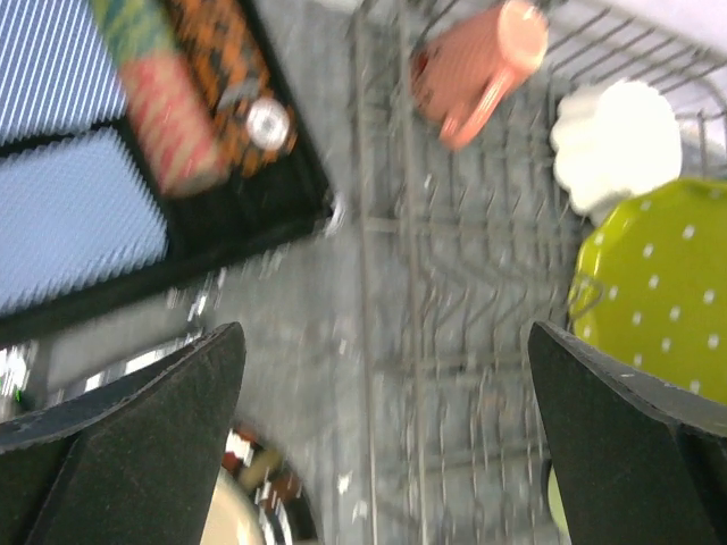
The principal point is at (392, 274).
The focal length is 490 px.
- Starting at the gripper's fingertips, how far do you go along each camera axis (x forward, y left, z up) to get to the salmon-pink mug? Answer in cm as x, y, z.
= 18.0, -5.7, 15.9
